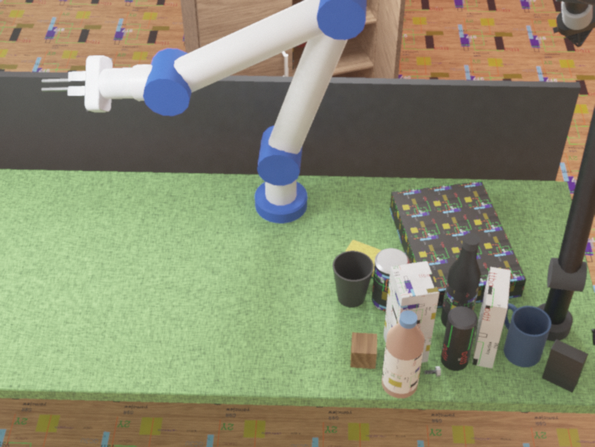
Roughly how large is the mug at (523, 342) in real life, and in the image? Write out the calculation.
True span ≈ 11.5 cm
Edge pixels: (518, 366), (531, 306)
Apparent span = √((531 − 518)² + (366 − 306)²) = 61 px
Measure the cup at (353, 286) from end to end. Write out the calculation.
True span ≈ 11.2 cm
Edge pixels: (353, 250), (353, 307)
Apparent span = 307 − 250 = 57 px
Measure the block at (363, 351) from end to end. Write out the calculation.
True span ≈ 6.4 cm
Edge pixels: (363, 367), (364, 333)
Apparent span = √((364 − 363)² + (367 − 333)²) = 34 px
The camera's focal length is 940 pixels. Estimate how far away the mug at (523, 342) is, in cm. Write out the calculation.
Depth = focal length × true span ÷ apparent span = 940 × 11.5 ÷ 61 = 177.2 cm
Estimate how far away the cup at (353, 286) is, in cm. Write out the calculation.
Depth = focal length × true span ÷ apparent span = 940 × 11.2 ÷ 57 = 184.7 cm
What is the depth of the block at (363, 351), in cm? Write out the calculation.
Depth = focal length × true span ÷ apparent span = 940 × 6.4 ÷ 34 = 176.9 cm
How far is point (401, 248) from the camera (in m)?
1.981
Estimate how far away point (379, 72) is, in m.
3.029
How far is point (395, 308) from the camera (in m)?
1.684
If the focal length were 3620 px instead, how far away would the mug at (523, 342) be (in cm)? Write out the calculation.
Depth = focal length × true span ÷ apparent span = 3620 × 11.5 ÷ 61 = 682.5 cm
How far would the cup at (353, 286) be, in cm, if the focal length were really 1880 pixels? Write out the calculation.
Depth = focal length × true span ÷ apparent span = 1880 × 11.2 ÷ 57 = 369.4 cm
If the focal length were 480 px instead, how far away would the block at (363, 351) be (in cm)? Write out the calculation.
Depth = focal length × true span ÷ apparent span = 480 × 6.4 ÷ 34 = 90.4 cm
